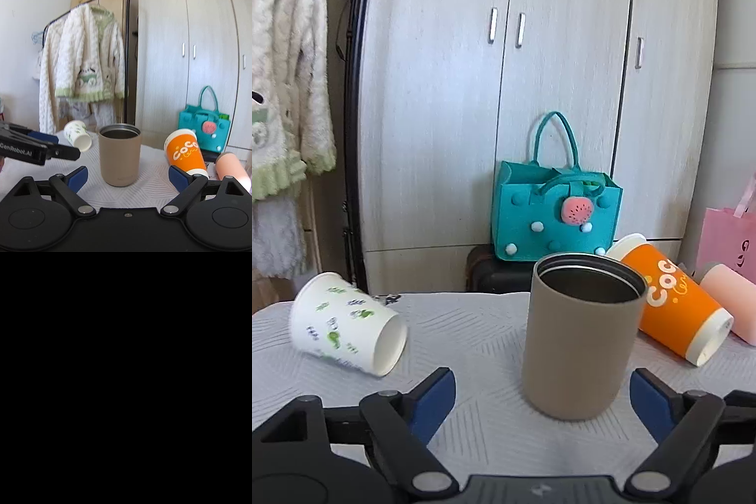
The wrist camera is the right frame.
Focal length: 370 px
- how long is the tan cylindrical metal cup at [580, 339]
- 4.7 inches
- I'd like to know the width of the tan cylindrical metal cup at [580, 339].
- 2.8 inches
- If I'm looking through this camera, how far away is the tan cylindrical metal cup at [580, 339]?
- 8.6 inches
- I want the one farther from the camera, the orange paper cup at [677, 304] or the counter at [479, 429].
- the orange paper cup
